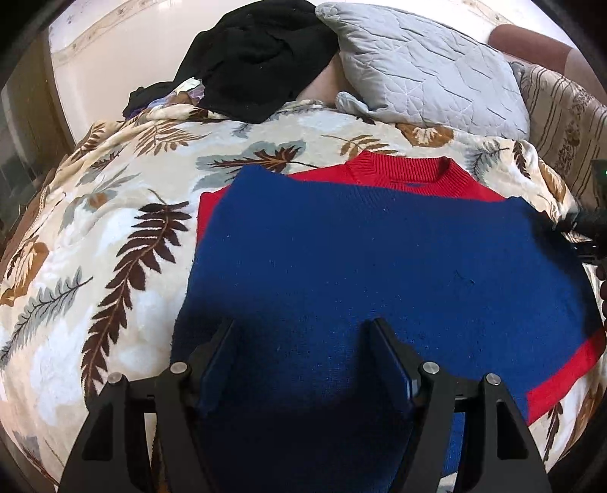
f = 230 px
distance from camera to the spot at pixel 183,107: 35 cm
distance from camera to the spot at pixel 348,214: 17 cm
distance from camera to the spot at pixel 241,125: 35 cm
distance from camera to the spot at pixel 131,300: 14 cm
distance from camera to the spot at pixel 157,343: 13 cm
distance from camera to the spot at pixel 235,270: 13 cm
